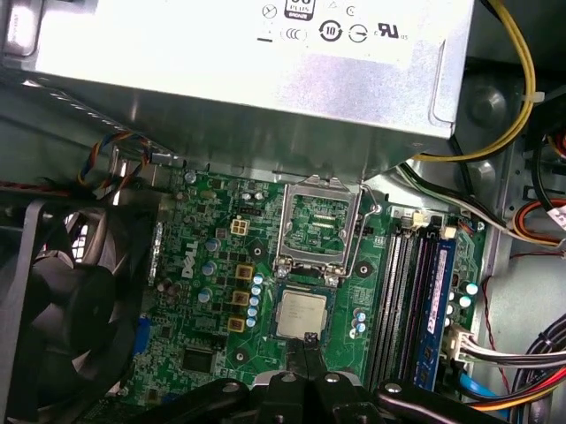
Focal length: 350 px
depth of the point at (499, 71)
Measure in cm. Answer in JSON.
Answer: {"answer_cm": 25}
What's the z-distance of the cpu at pixel (301, 313) from the camera? Measure in cm. Answer in JSON.
Answer: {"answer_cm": 24}
Find the depth of the point at (397, 368). Measure in cm. Answer in JSON.
Answer: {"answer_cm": 24}
Estimate depth: the motherboard at pixel (203, 291). Measure in cm. Answer in JSON.
Answer: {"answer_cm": 24}
Which is the more faraway one, the point at (413, 23) or the point at (314, 296)? Answer in JSON.
Answer: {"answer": "point at (314, 296)"}
